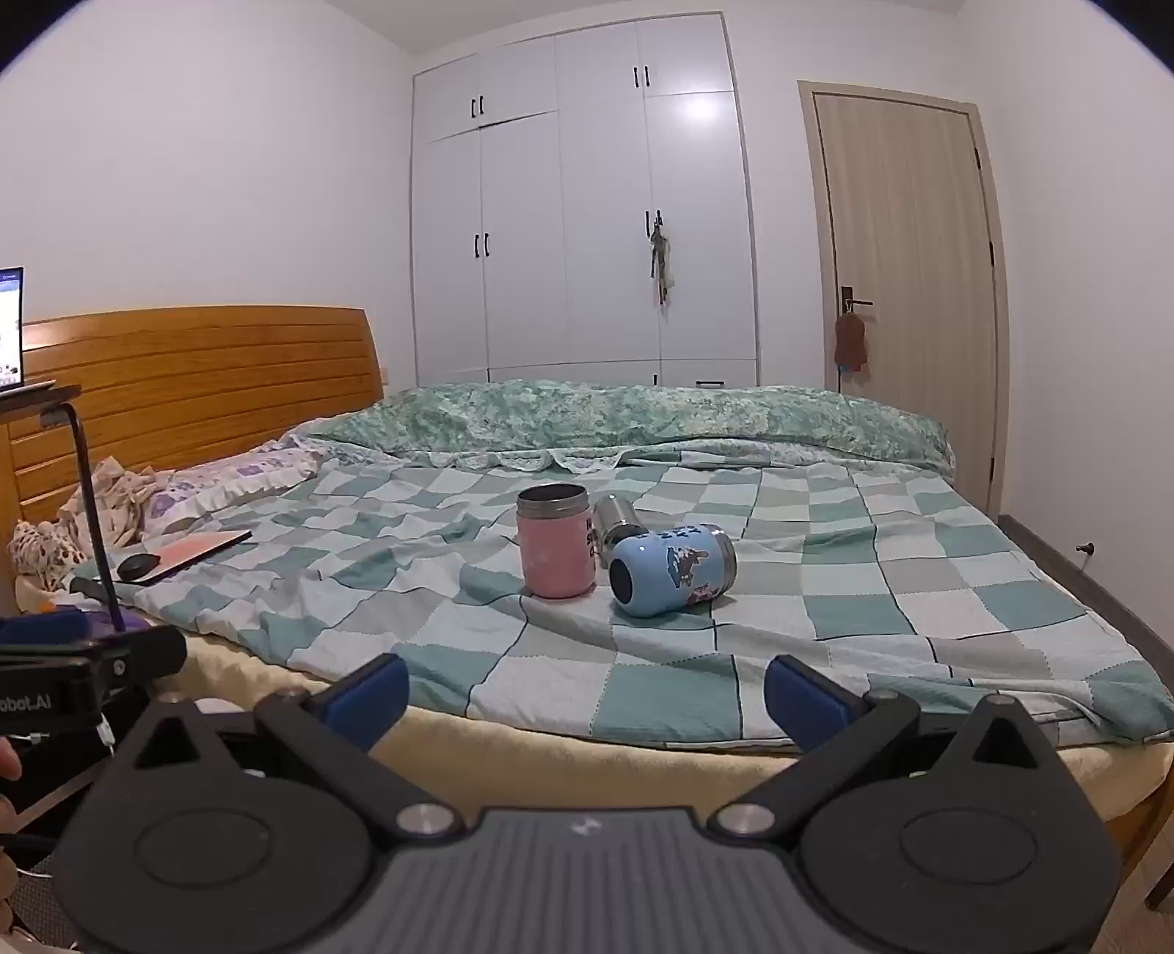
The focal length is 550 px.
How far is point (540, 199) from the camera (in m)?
2.26
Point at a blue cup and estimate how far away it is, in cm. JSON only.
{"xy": [672, 569], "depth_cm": 51.8}
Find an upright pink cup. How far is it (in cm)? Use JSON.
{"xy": [555, 547], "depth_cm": 57.4}
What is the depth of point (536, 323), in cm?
245.4
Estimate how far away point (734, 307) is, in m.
2.17
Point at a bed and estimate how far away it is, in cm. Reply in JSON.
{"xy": [660, 764], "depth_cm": 32.9}
